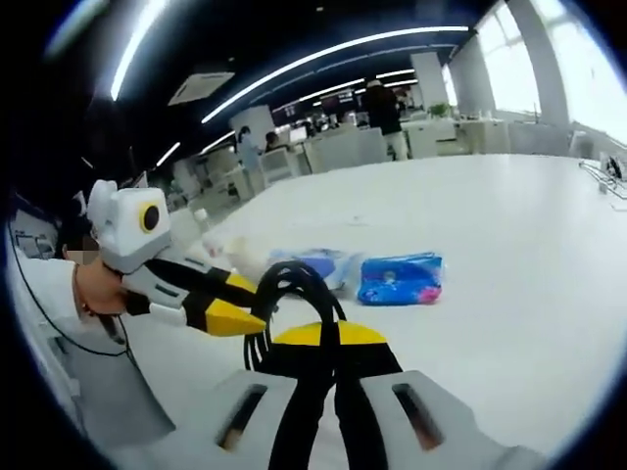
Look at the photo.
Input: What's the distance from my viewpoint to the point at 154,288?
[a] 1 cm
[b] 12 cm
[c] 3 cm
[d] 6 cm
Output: b
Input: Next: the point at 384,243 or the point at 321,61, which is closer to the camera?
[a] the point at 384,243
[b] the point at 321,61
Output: a
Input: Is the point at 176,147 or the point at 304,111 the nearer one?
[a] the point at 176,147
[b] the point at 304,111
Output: b
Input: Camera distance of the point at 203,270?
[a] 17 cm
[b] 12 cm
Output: a
